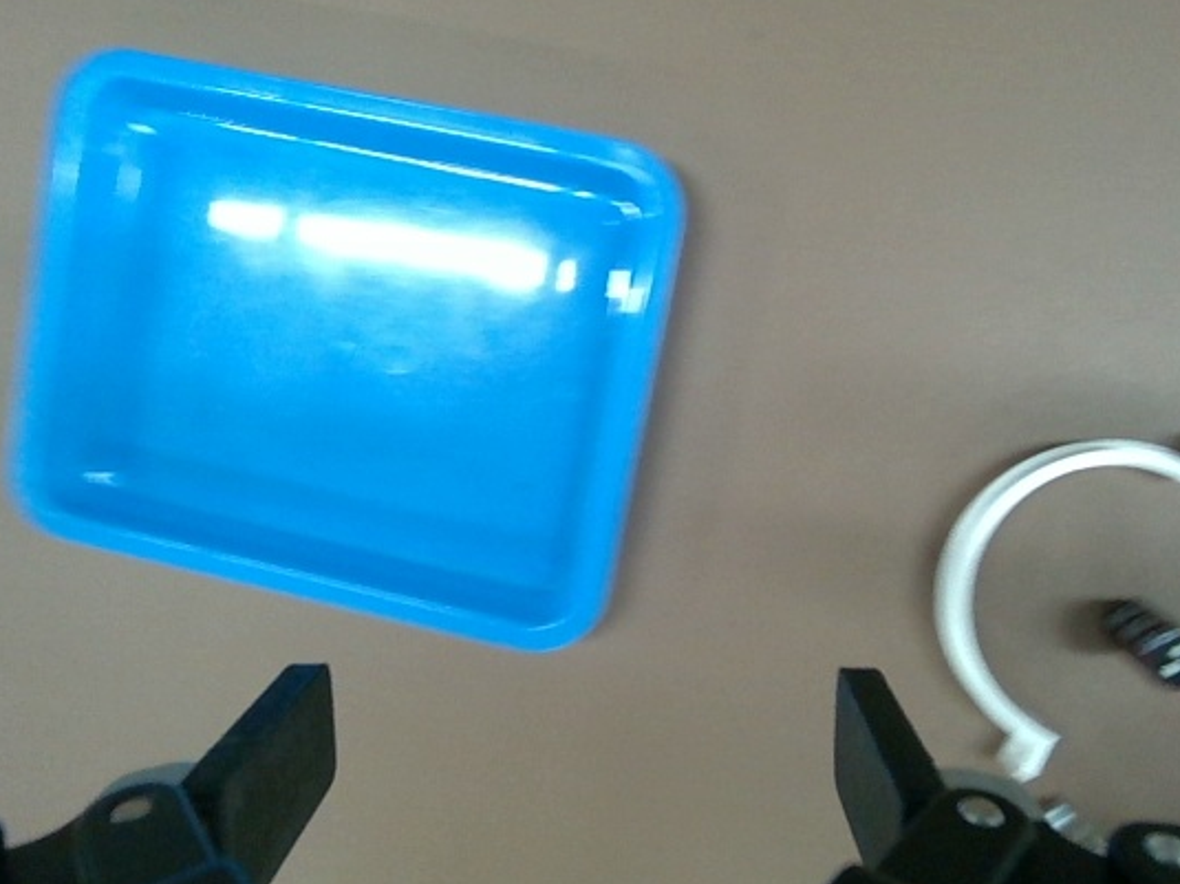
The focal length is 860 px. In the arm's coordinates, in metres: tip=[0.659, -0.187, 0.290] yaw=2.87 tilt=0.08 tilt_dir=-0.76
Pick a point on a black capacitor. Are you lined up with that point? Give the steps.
Black capacitor: pixel (1172, 651)
Spot straight below the gripper: (660, 480)
Gap right in the picture: about 0.242 m
Gap up in the picture: about -0.077 m
Picture right, in the arm's axes = (cos(yaw), sin(yaw)) = (cos(2.87), sin(2.87)) = (-0.963, 0.268)
Picture up, in the arm's axes = (-sin(yaw), cos(yaw)) = (-0.268, -0.963)
Move = gap right * picture right + gap up * picture up = 0.242 * (-0.963, 0.268) + (-0.077) * (-0.268, -0.963) = (-0.212, 0.139) m
Target = tip + move = (0.659, -0.187) + (-0.212, 0.139) = (0.447, -0.048) m
Distance to move = sqrt((-0.212)^2 + 0.139^2) = 0.254 m
Lined up (within 0.02 m)? 0.254 >= 0.02, so no
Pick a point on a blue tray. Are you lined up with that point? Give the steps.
Blue tray: pixel (345, 327)
Spot straight below the gripper: (660, 480)
Gap right in the picture: about -0.169 m
Gap up in the picture: about 0.085 m
Picture right, in the arm's axes = (cos(yaw), sin(yaw)) = (cos(2.87), sin(2.87)) = (-0.963, 0.268)
Picture up, in the arm's axes = (-sin(yaw), cos(yaw)) = (-0.268, -0.963)
Move = gap right * picture right + gap up * picture up = -0.169 * (-0.963, 0.268) + 0.085 * (-0.268, -0.963) = (0.140, -0.127) m
Target = tip + move = (0.659, -0.187) + (0.140, -0.127) = (0.799, -0.314) m
Distance to move = sqrt(0.140^2 + (-0.127)^2) = 0.189 m
Lined up (within 0.02 m)? 0.189 >= 0.02, so no
